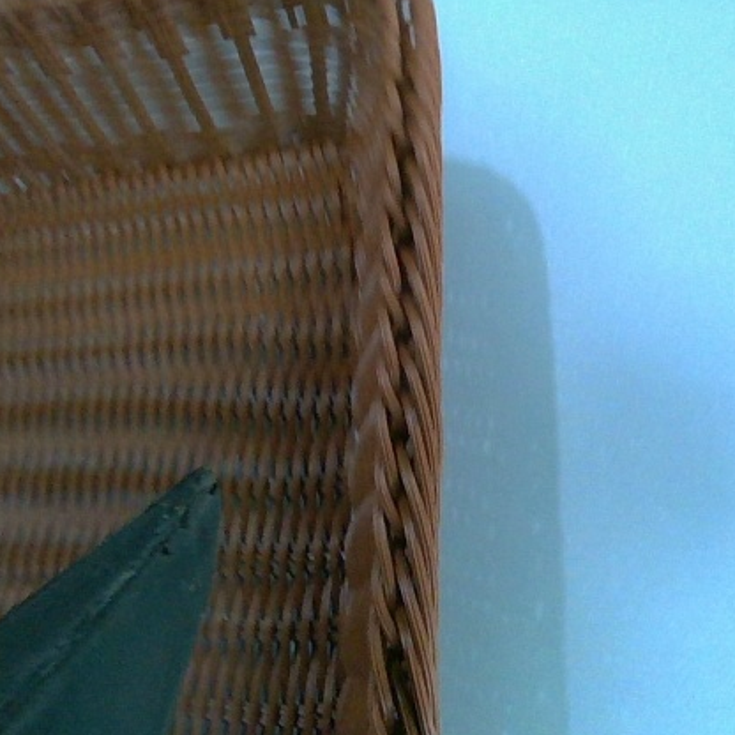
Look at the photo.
Query: How far in front of the end effector tip, along its axis, is the brown basket located at (391, 428)? Round it.
Result: About 5 cm
Query: How big is the sideways gap from the hand to the brown basket located at (391, 428), and which way? Round it.
Result: Left 2 cm
